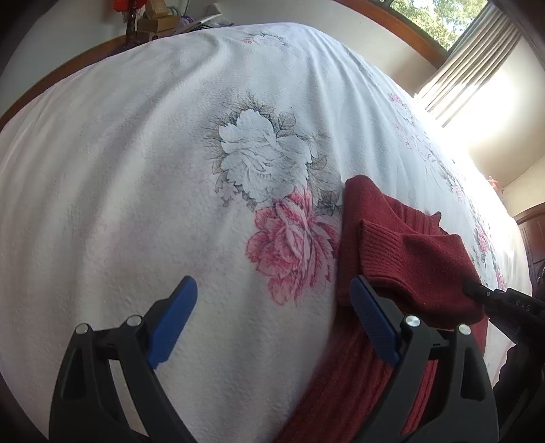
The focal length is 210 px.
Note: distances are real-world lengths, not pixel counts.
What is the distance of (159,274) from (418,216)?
38.4cm

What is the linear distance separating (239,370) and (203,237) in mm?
110

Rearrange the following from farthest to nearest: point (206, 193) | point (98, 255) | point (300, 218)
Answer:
point (300, 218) → point (206, 193) → point (98, 255)

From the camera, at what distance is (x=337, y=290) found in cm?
18.8

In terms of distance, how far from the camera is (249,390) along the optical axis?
0.397 ft

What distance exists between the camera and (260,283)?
6.49 inches

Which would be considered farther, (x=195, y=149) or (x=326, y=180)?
(x=326, y=180)

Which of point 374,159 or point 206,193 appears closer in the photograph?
point 206,193

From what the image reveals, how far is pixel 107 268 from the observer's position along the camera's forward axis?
0.12 meters

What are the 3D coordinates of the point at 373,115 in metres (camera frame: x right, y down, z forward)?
(0.266, -0.291, 0.457)

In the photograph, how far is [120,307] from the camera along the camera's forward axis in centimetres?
11.3

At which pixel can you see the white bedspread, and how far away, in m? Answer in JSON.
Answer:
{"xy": [136, 177], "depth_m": 0.159}

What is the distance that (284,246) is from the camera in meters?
0.19

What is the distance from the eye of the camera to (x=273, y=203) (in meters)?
0.21

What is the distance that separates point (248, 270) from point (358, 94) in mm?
586

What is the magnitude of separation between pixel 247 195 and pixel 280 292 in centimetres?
9.7

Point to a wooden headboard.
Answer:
[67, 71]

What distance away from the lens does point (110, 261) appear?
12.3cm

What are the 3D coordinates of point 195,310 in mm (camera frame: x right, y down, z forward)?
(-58, 63, 136)
